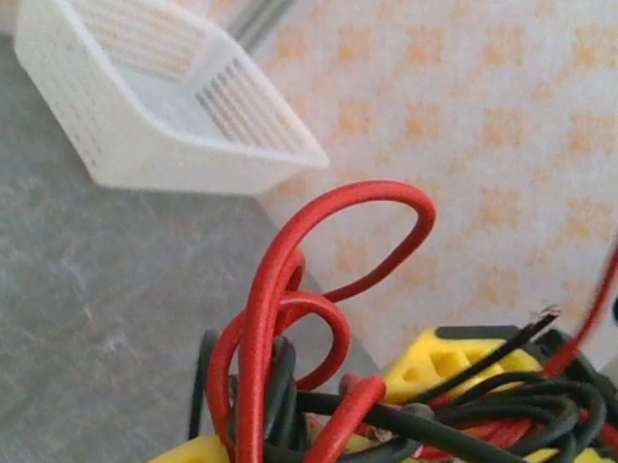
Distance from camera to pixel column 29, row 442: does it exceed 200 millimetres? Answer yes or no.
Yes.
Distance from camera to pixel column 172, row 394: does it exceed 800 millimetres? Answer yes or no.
No.
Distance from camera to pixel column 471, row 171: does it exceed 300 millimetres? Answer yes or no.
Yes.
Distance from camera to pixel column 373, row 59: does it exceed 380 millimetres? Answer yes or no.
Yes.
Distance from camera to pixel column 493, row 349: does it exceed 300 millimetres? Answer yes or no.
No.
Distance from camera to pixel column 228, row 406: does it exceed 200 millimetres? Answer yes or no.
No.
